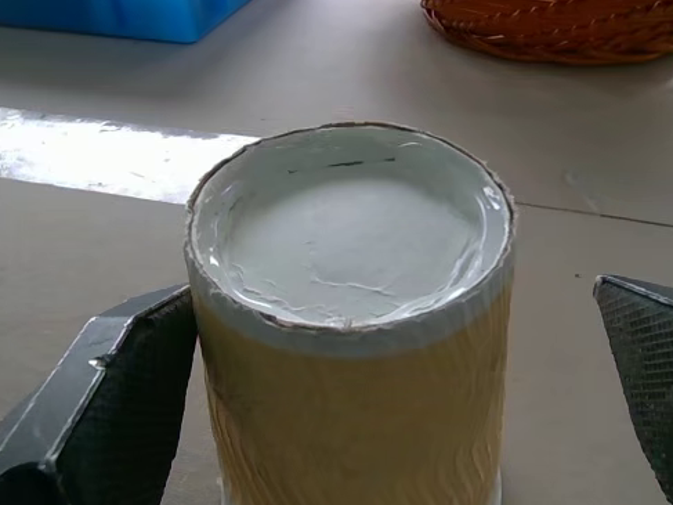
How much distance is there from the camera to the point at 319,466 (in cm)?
8.9

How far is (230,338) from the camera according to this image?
0.079m

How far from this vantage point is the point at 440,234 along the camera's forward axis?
0.288ft

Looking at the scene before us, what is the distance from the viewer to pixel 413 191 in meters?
0.097

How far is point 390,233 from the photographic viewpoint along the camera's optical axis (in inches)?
3.55

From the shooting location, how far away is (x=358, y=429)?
0.280ft

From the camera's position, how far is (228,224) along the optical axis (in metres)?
0.092

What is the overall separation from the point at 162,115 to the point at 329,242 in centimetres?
22.1

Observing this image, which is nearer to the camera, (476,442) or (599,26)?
(476,442)

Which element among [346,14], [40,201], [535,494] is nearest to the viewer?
[535,494]

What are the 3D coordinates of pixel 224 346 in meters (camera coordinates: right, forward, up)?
(-0.017, 0.082, -0.014)

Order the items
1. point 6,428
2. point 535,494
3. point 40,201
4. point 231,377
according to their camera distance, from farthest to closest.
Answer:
point 40,201 > point 535,494 > point 231,377 > point 6,428

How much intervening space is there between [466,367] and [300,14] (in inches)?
13.60

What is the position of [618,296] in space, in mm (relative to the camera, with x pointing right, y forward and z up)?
(47, 90, -7)

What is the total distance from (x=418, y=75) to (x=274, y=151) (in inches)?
8.32

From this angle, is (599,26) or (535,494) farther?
(599,26)

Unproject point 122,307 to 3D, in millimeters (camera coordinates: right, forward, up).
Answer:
(-31, 80, -8)

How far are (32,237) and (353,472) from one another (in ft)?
0.570

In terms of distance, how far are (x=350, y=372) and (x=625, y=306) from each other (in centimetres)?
4.7

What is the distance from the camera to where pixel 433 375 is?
3.33 inches

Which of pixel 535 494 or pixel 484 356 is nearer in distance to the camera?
pixel 484 356

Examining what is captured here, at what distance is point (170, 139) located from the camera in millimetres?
263
